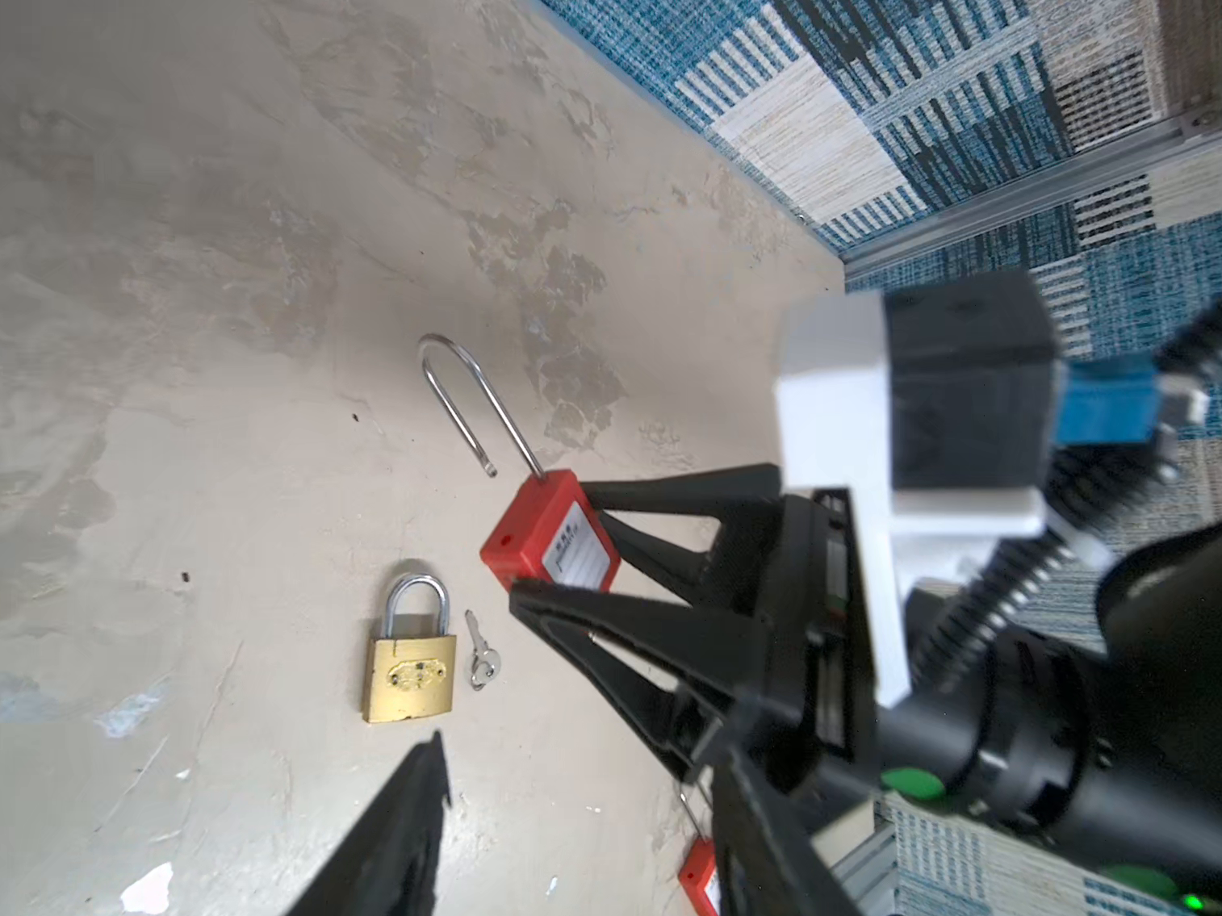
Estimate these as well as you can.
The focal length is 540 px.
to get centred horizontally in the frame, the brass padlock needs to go right.
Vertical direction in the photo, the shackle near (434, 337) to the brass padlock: down.
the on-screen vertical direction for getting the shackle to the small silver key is down
